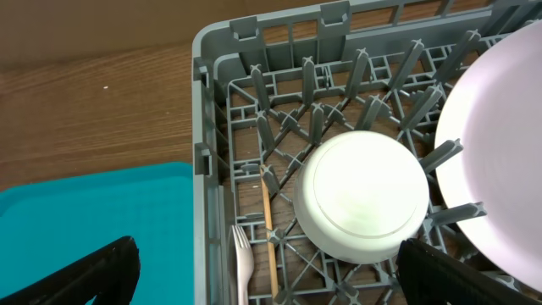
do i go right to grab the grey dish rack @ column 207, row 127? nope
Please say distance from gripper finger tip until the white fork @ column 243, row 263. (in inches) 7.2 in
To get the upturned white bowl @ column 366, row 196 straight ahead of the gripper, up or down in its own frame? down
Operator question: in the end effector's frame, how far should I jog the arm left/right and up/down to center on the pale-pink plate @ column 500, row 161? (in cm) 20.0 cm right / 3.5 cm down
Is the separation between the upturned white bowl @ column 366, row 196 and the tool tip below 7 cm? nope
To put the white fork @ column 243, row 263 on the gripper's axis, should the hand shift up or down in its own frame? down
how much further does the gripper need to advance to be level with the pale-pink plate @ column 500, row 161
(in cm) 14.1 cm
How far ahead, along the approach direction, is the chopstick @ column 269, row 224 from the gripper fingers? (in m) 0.159 m
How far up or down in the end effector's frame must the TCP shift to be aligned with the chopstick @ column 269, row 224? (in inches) 4.7 in down
